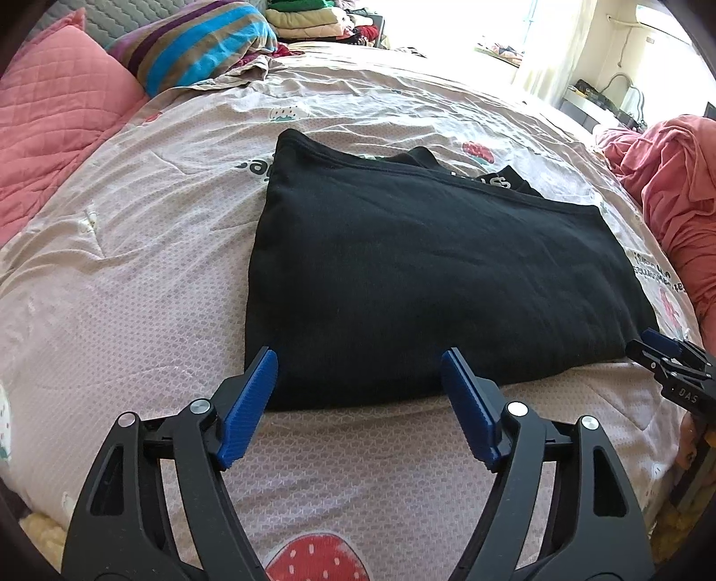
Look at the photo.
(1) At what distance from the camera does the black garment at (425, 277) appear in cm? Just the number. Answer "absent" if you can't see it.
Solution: 15.5
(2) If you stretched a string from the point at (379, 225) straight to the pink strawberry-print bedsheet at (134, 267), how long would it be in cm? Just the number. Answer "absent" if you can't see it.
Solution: 18.9
